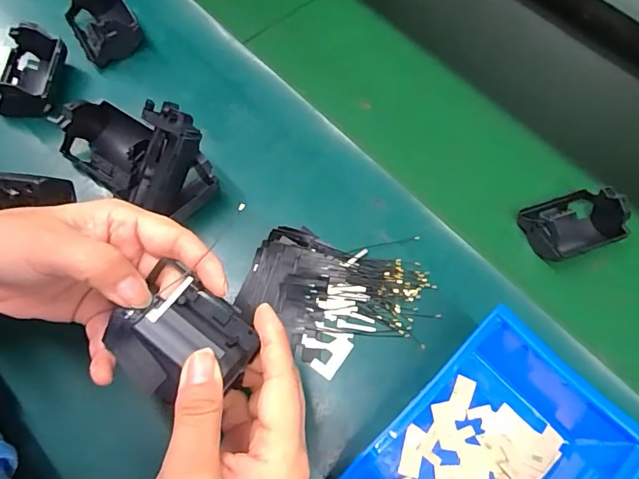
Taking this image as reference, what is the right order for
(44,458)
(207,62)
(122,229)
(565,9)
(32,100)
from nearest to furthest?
1. (122,229)
2. (44,458)
3. (32,100)
4. (207,62)
5. (565,9)

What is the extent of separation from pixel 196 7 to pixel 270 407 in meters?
0.40

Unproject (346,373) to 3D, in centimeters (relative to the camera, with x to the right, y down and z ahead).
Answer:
(2.0, 9.3, 32.0)

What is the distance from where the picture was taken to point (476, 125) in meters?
0.43

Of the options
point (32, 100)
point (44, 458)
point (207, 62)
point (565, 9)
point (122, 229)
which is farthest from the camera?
point (565, 9)

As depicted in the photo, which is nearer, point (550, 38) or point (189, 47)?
point (189, 47)

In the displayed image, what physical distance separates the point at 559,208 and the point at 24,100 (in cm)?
45.3

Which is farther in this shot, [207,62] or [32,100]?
[207,62]

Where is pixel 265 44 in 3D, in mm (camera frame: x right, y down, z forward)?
(-55, -202, 472)

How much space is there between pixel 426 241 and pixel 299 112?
16.0 centimetres

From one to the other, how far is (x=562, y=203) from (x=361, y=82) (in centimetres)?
22.6

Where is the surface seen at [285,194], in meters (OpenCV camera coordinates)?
(-0.027, -0.038, 0.379)

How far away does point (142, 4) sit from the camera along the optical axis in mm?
457

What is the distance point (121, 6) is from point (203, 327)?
0.35m

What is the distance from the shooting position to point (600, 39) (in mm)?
464

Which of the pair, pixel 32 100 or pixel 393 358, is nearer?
pixel 393 358

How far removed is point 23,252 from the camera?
21.7 cm

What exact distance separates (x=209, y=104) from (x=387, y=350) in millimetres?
265

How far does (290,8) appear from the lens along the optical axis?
484 mm

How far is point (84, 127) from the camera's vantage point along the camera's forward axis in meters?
0.38

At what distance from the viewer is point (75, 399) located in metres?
0.33

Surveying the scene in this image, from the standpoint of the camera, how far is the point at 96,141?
0.39 metres

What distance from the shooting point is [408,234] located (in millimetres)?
357
